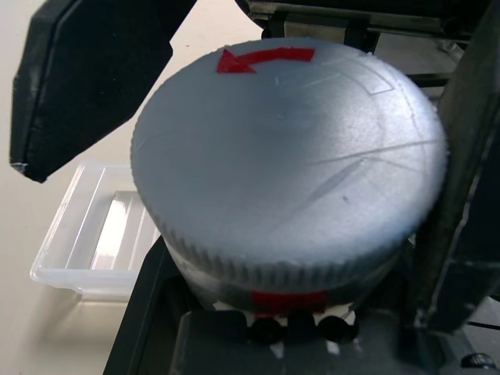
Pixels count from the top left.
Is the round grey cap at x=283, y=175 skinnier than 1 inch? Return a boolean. false
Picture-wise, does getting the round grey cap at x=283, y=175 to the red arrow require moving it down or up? up
